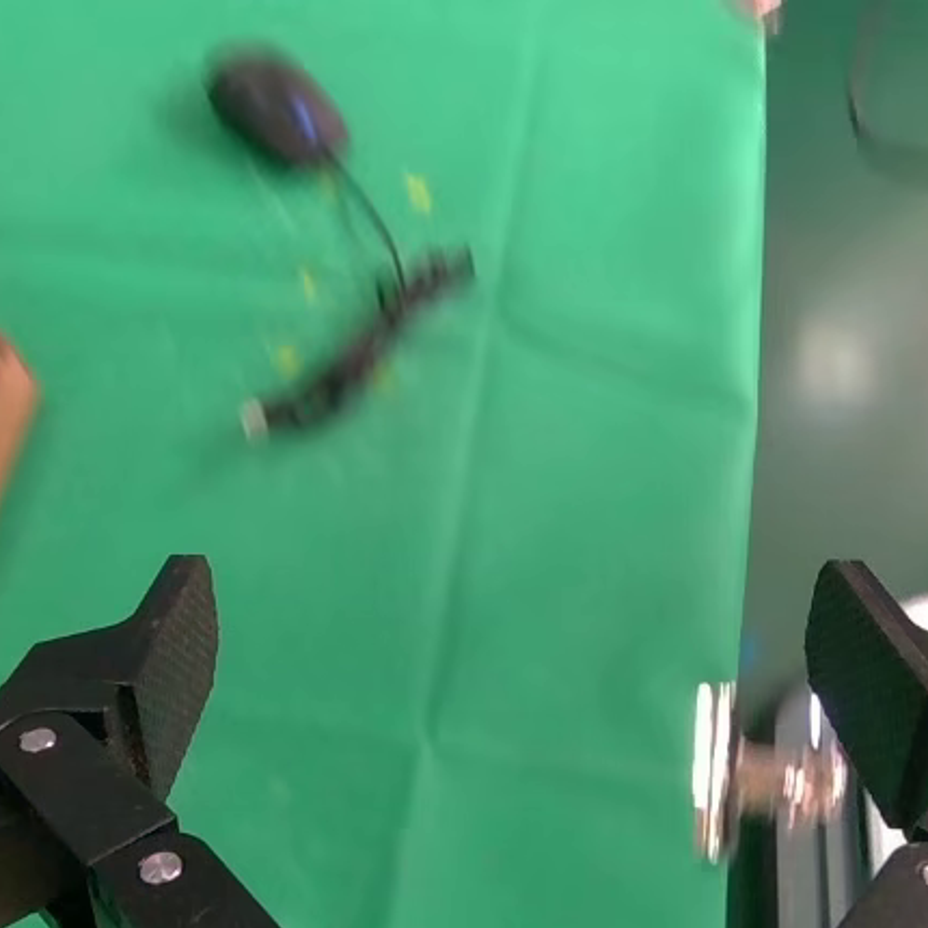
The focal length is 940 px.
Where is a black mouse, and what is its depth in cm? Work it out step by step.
Pixel: (273, 106)
Endpoints: (218, 62), (337, 154)
Apparent span = sqrt((337 - 218)**2 + (154 - 62)**2) = 150 px
Real span ~ 9.7 cm
Distance = focal length * real span / apparent span = 940 * 9.7 / 150 = 60.8 cm
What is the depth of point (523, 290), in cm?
56.1
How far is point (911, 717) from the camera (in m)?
0.122
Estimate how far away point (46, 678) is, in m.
0.119
